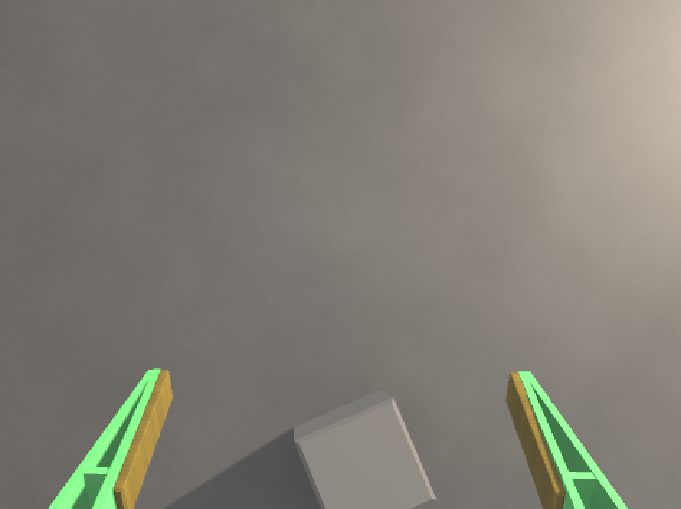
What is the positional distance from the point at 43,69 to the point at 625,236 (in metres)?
0.209

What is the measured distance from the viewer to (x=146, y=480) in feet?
0.675

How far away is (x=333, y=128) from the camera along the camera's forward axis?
8.86 inches

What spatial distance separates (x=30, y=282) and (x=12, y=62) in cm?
7.7

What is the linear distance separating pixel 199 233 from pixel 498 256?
10.2cm

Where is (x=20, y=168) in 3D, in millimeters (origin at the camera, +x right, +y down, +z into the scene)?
(-107, -29, 216)

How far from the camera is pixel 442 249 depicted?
0.729 feet

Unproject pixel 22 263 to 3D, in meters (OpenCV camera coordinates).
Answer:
(-0.105, 0.003, 0.212)

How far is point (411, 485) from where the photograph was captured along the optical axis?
182 millimetres

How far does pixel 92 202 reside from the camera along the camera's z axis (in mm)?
216

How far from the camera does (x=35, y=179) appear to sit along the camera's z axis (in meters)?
0.216

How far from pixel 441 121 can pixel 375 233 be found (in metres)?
0.047

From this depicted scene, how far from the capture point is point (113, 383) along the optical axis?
20.9cm

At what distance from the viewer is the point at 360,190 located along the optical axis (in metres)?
0.223
